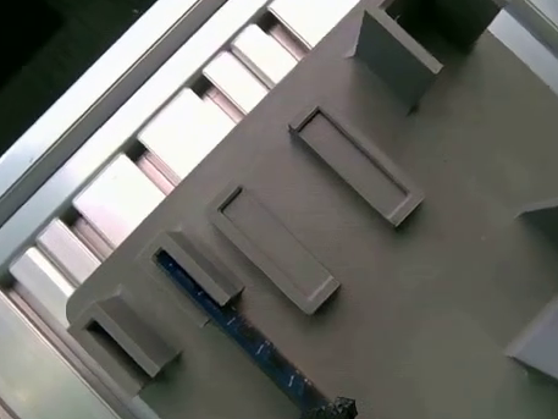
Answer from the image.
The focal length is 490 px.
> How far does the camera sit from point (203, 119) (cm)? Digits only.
20.9
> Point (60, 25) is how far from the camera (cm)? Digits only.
107.4
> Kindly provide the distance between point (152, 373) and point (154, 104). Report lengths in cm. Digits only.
11.1
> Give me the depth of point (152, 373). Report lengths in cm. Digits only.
17.1
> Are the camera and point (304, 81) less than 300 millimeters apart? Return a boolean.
True
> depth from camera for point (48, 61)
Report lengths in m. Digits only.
1.069
